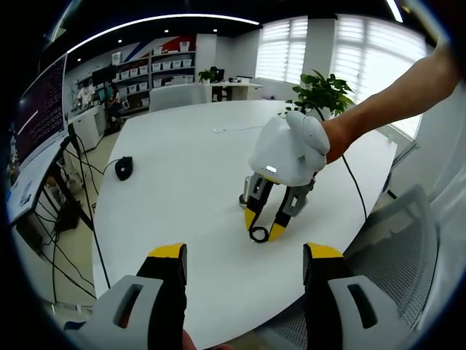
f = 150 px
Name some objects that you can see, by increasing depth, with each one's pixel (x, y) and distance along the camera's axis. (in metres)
1. black computer mouse: [124, 167], 0.346 m
2. green potted plant: [328, 95], 0.735 m
3. green potted plant: [206, 76], 2.462 m
4. white storage bin: [143, 86], 2.814 m
5. white storage bin: [176, 64], 2.984 m

